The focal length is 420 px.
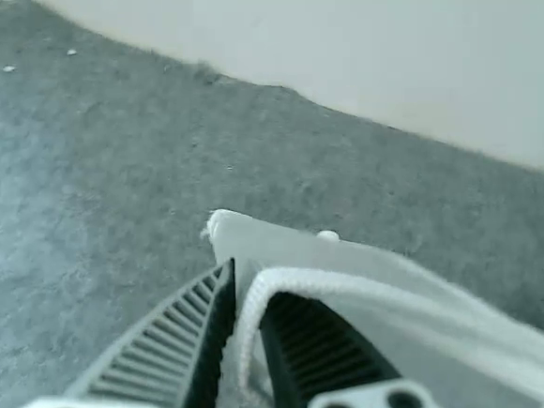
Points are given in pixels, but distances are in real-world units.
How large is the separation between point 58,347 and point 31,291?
1.81 inches

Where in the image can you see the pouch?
(423, 296)

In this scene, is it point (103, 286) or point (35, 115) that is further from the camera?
point (35, 115)

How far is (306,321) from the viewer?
0.103 meters

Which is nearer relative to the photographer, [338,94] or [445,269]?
[445,269]

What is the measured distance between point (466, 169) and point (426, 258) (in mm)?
118

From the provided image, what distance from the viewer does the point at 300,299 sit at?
0.368ft

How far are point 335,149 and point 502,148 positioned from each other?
0.164 metres

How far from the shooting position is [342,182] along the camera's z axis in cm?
37.1

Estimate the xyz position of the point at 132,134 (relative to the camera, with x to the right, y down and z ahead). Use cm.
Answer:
(-12.3, -6.1, 38.0)

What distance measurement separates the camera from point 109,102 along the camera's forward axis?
402 mm

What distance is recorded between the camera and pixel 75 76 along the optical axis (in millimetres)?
420

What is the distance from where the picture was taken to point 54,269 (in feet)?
0.971

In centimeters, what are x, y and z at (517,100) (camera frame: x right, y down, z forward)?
(22.0, -9.2, 37.8)

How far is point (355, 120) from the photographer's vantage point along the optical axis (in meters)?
0.424

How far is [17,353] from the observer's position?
26.2 centimetres

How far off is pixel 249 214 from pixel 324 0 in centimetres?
20.4
